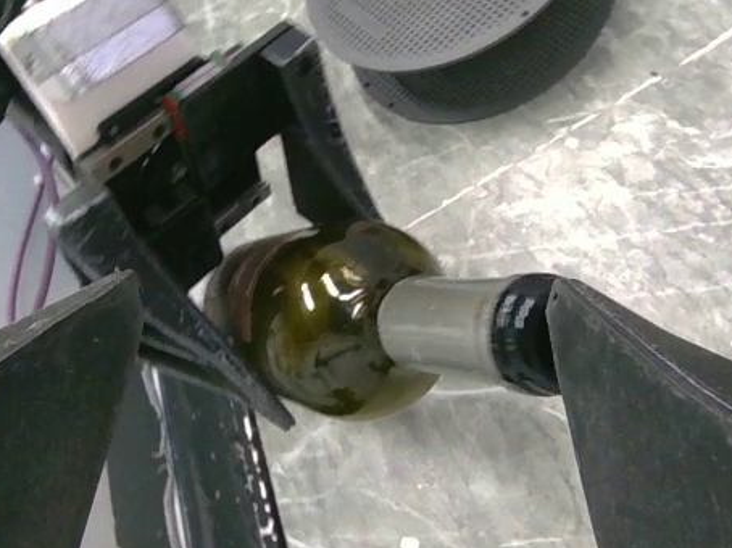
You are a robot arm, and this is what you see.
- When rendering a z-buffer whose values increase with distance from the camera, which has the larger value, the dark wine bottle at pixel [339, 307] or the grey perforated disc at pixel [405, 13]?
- the grey perforated disc
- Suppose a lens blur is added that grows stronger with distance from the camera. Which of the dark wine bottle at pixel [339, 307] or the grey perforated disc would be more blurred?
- the grey perforated disc
